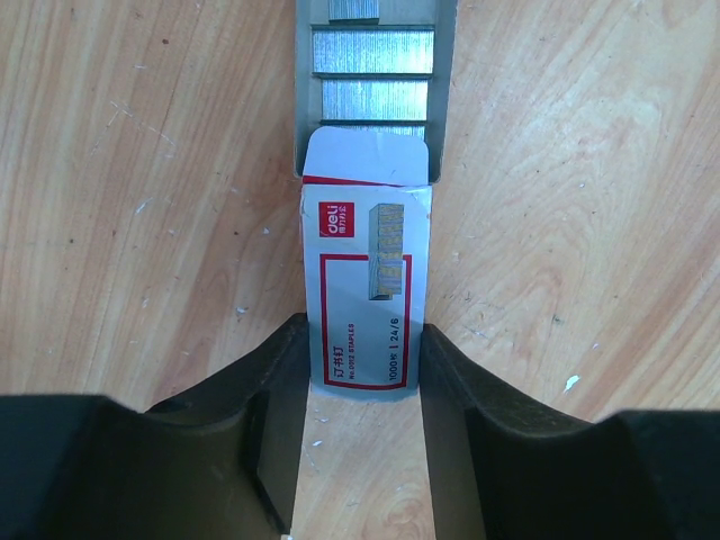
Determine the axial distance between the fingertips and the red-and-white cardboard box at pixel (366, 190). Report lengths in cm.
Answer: 1.4
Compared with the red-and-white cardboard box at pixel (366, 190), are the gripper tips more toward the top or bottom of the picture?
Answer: bottom
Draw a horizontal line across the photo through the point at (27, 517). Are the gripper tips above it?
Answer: yes
